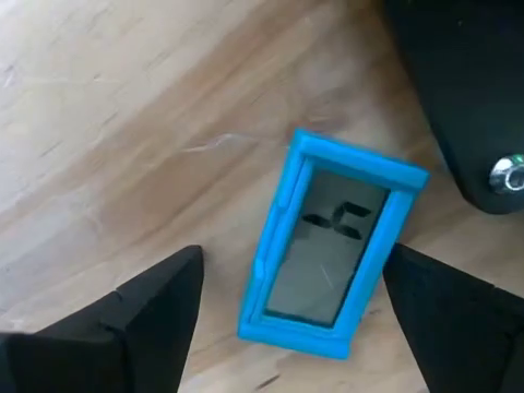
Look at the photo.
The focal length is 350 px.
**Estimate depth: the blue timer at column 331, row 246. [inches] Roughly is fine. Number only.**
4

